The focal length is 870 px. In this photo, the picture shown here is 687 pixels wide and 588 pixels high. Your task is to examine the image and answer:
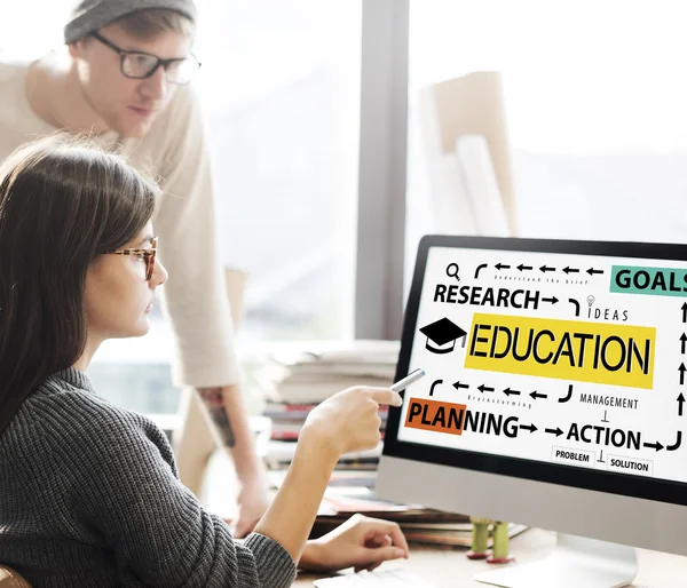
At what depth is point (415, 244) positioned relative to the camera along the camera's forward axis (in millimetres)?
1975

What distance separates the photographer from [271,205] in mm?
2123

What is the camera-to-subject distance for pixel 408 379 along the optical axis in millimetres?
1221

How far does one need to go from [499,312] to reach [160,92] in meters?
0.66

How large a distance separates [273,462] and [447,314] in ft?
1.78

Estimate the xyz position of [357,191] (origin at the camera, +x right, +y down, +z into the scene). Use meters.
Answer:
(0.03, -0.23, 1.97)

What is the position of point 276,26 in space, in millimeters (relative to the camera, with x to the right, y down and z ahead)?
(-161, -642, 2080)

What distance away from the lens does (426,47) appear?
1.90m

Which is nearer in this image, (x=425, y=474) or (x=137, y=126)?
(x=425, y=474)

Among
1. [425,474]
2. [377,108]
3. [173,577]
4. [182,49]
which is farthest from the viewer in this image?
[377,108]

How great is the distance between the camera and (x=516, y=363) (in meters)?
1.18

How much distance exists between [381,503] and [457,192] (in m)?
0.63

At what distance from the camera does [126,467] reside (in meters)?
0.88

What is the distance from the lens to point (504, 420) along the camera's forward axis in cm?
117

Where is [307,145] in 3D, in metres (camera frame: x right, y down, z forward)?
(-0.09, -0.36, 2.08)

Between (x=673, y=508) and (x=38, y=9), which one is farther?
(x=38, y=9)

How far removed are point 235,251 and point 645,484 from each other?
1.31m

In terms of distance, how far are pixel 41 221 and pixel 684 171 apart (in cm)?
118

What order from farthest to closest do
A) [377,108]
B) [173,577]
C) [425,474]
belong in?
[377,108] > [425,474] > [173,577]

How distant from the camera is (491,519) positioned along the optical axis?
120 cm

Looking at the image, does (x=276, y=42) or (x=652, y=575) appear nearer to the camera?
(x=652, y=575)

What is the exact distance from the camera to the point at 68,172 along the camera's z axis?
0.99m

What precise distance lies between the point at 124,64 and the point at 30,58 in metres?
0.22
